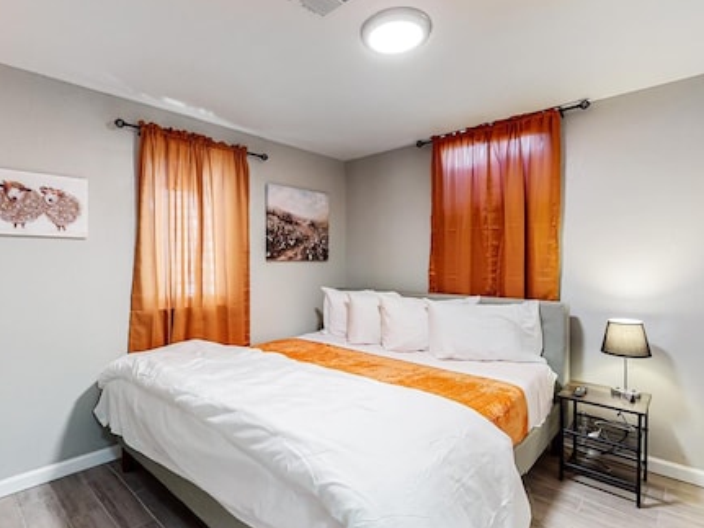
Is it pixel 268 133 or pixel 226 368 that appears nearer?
pixel 226 368

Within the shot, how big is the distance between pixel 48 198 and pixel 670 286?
12.8 ft

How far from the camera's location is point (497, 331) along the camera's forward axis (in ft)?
9.14

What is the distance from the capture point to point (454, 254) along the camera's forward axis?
349cm

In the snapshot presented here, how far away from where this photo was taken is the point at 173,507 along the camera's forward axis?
2096 mm

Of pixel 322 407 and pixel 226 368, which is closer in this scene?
pixel 322 407

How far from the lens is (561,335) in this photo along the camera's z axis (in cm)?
277

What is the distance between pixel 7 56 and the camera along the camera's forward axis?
204cm

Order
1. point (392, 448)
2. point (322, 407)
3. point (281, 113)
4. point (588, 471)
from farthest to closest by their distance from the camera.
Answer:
point (281, 113), point (588, 471), point (322, 407), point (392, 448)

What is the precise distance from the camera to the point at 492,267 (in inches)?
128

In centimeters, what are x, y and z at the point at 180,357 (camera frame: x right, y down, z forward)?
(-105, 57, 232)

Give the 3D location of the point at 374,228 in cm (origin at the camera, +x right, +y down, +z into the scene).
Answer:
(22, -38, 412)

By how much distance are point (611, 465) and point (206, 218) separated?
130 inches

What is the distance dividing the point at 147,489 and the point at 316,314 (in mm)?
2147

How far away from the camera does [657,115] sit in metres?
2.65

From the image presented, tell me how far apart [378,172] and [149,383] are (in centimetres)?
294

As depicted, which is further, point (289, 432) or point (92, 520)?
point (92, 520)

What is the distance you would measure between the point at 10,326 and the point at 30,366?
275mm

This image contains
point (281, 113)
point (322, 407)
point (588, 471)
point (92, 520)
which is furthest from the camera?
point (281, 113)

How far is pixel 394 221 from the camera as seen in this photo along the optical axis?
13.0 feet

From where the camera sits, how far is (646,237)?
2702mm

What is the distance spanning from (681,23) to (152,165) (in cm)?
311

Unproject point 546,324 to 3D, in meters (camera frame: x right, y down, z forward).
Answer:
(1.33, 0.42, 2.82)
